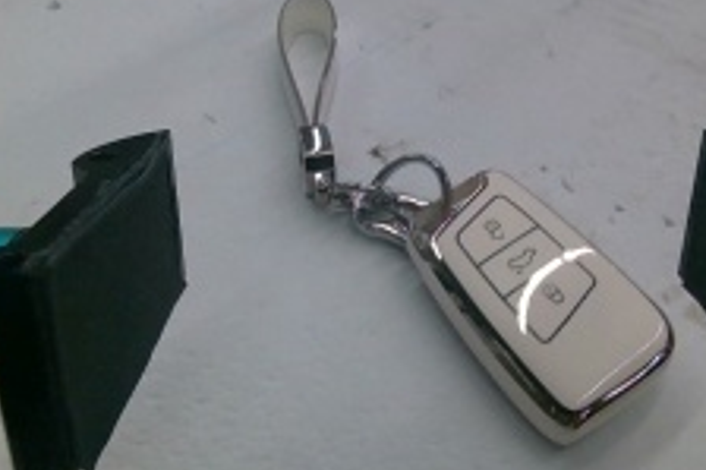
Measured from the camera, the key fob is 6 inches away.
